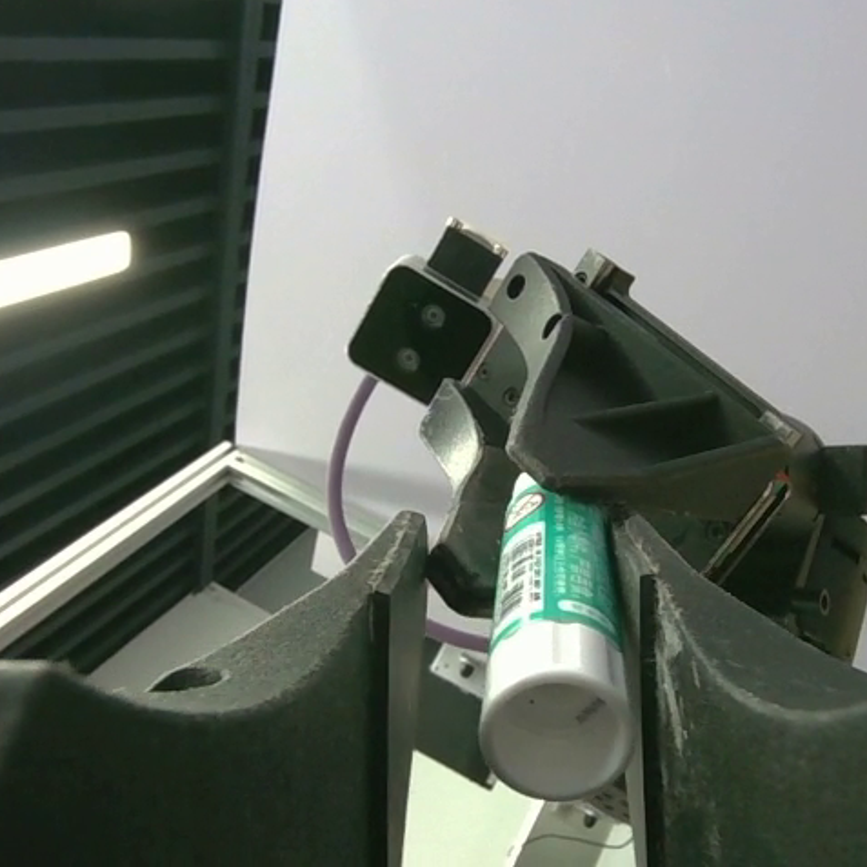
gap fingertips the glue stick at (558, 726) (cm): 4.6
